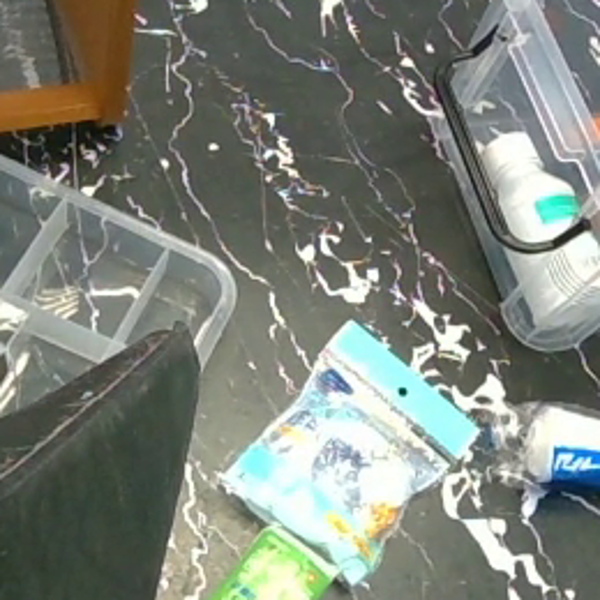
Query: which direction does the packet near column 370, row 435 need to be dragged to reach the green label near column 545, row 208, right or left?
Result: right
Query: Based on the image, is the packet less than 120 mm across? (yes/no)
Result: Yes.
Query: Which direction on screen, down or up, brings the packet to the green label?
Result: up
